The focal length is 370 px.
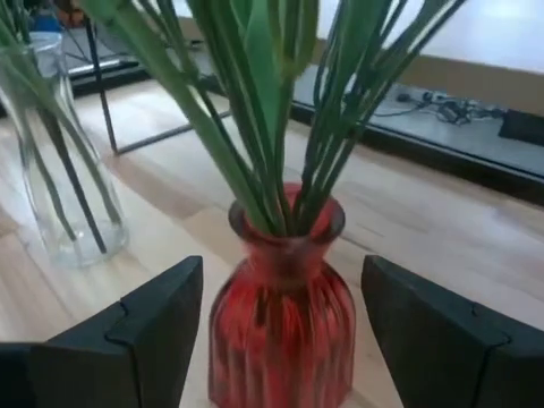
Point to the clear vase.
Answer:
(54,159)

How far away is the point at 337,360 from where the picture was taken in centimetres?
14.0

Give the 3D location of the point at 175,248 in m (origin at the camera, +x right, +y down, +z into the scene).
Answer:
(-0.071, 0.033, 0.265)

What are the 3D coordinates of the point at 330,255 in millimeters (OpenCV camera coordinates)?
(40, 36, 260)

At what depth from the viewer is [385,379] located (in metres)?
0.186

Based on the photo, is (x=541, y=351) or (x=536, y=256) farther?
(x=536, y=256)

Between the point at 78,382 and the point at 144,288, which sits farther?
the point at 144,288

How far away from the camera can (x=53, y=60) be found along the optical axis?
19.6cm

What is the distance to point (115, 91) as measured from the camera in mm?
570

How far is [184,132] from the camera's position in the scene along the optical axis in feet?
1.435

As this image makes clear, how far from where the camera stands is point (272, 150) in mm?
102

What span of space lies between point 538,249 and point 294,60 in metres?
0.259

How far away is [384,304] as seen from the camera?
0.093m

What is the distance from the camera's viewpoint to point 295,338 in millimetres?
128

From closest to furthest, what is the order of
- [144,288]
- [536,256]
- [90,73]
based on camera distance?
[144,288] → [536,256] → [90,73]

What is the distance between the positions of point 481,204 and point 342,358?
0.231m

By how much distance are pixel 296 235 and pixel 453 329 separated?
0.181 feet

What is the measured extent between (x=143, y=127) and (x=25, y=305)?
0.279 metres

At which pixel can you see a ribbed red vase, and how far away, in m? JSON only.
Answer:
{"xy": [280, 323], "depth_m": 0.128}
